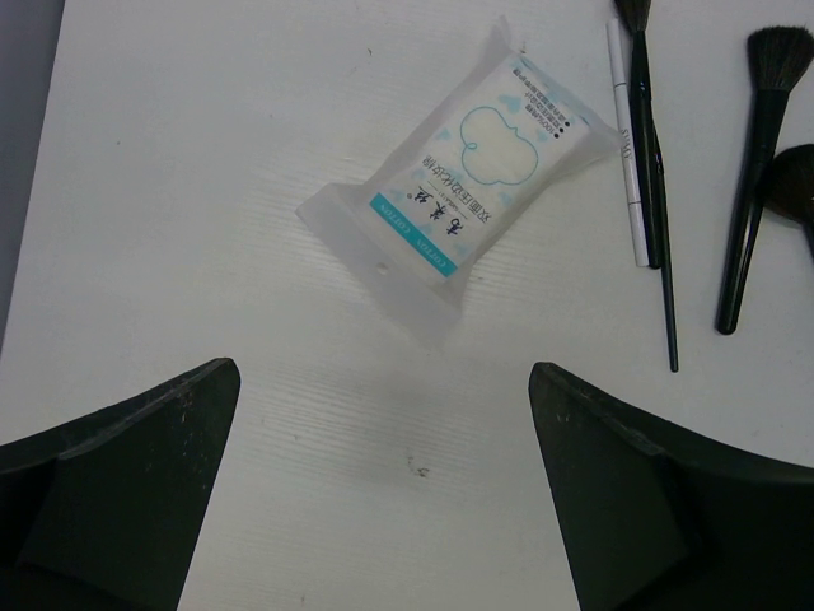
Approach-axis distance from fingertips to the thin white pencil, please. I need it in mm.
Approximately 245 millimetres.
Compute the lateral displacement of the white packet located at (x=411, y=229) from the center of the fingertips. I need it in mm.
10 millimetres right.
In a straight line, how far is the thin black brush located at (x=781, y=51) from the fingertips in mm?
Approximately 326 millimetres.
Estimate the camera's range to the white packet. I need it in mm.
Approximately 279 millimetres.
For alignment with the thin white pencil, would you move the gripper left or right?
Right.
